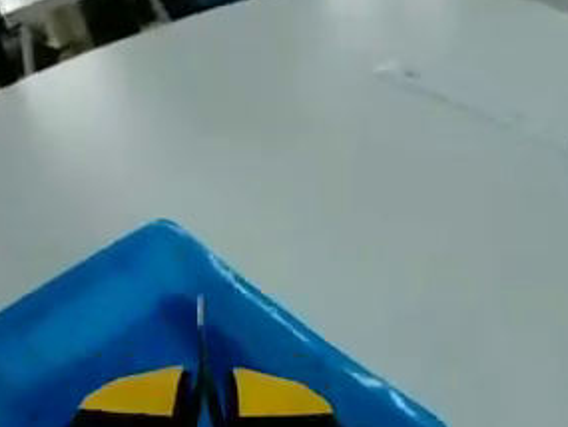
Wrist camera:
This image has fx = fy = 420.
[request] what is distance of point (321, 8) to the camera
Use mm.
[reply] 679 mm
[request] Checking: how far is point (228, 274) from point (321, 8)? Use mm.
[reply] 640 mm
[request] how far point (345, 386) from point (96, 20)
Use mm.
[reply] 2728 mm
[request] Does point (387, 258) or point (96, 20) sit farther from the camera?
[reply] Point (96, 20)
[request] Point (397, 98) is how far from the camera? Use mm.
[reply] 399 mm
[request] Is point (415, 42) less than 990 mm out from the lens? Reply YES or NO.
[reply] YES
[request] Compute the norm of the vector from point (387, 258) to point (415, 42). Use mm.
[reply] 386 mm
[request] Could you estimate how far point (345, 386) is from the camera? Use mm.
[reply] 142 mm
